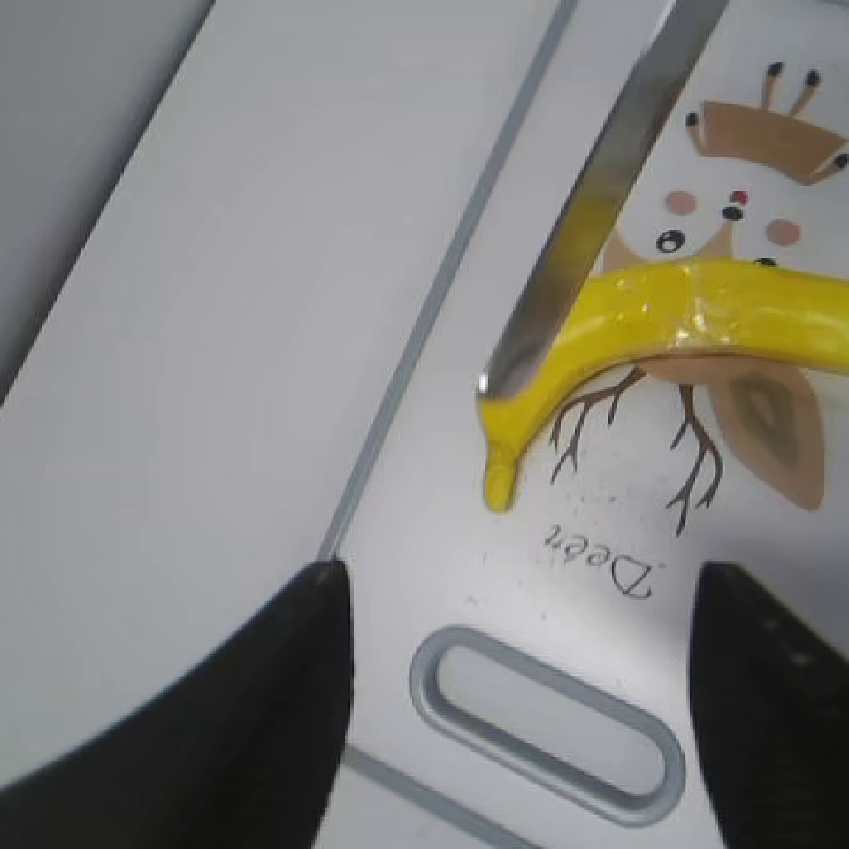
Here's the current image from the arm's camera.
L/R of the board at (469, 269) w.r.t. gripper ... Left.
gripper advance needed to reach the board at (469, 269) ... 27.6 cm.
